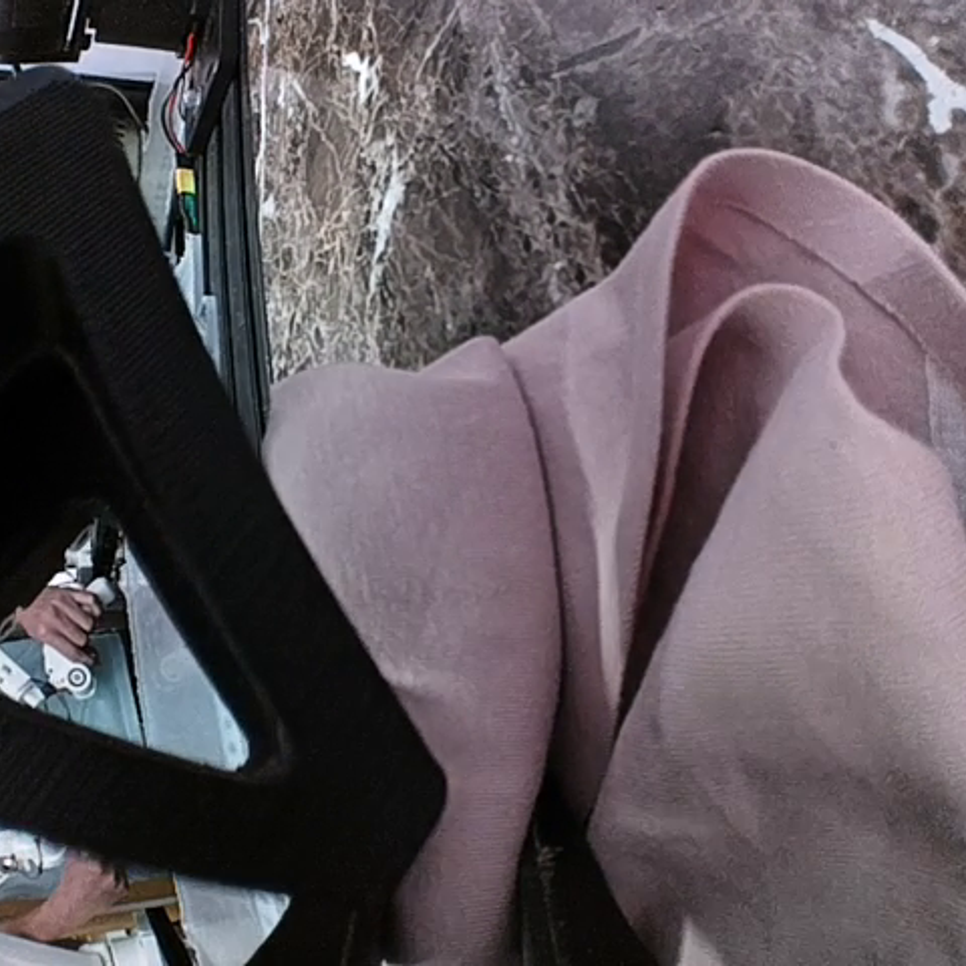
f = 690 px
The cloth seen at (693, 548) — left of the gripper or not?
no

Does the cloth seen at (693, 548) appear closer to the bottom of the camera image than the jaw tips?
no

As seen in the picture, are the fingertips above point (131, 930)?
yes

